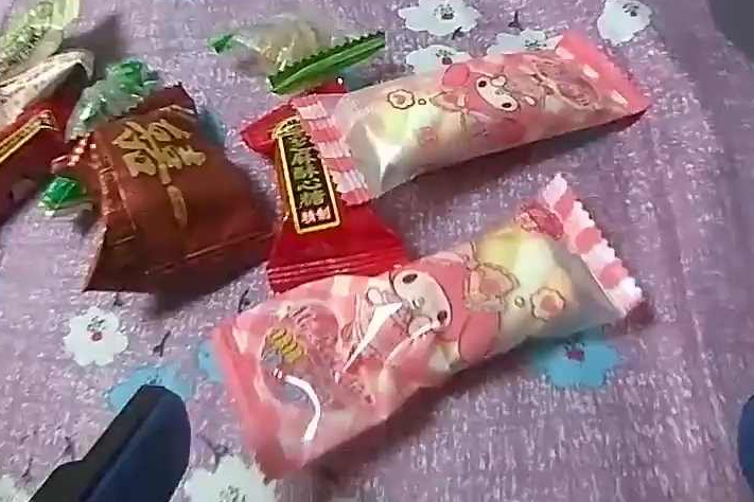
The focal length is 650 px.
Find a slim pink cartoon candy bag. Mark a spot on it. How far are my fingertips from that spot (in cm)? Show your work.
Where the fingertips would meet: at (471, 379), depth ≈ 12.9 cm
Slim pink cartoon candy bag: at (325, 359), depth ≈ 13.6 cm
Ahead = object depth - fingertip depth = 13.6 - 12.9 = 0.7 cm
Right of the fingertips ≈ -3.2 cm
Down from the fingertips ≈ -0.2 cm
Total distance = √(ahead² + right² + down²) = √(0.7² + (-3.2)² + (-0.2)²) = 3.3 cm
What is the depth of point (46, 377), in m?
0.145
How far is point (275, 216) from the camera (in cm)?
17.1
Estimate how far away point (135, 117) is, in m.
0.169
